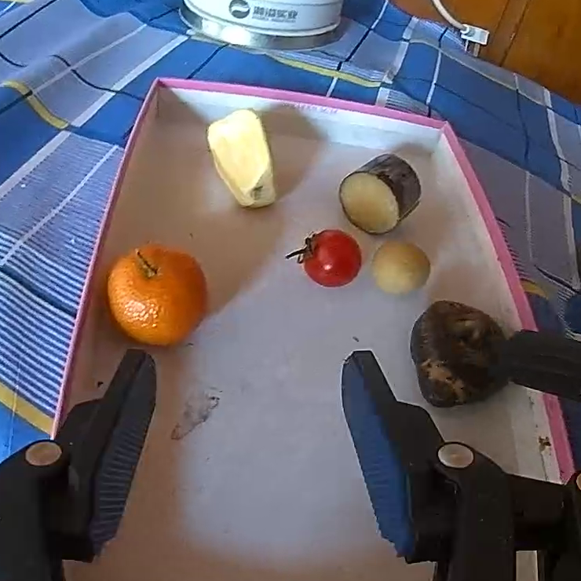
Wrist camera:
> If the camera were pointing due south, would the tomato near 330,259 be west or east of the orange near 157,292?
west
> Which of the tomato near 330,259 or the orange near 157,292 would a right-to-left scan of the image pass over second?
the orange
